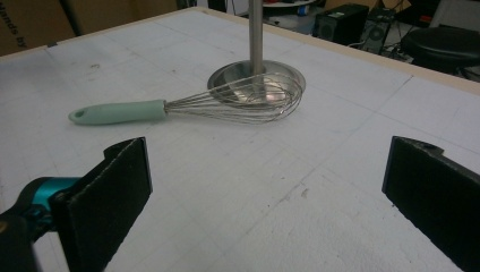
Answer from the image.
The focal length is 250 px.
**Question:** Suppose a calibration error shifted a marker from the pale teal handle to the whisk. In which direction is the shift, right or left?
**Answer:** right

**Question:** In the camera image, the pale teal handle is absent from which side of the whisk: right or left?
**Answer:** right

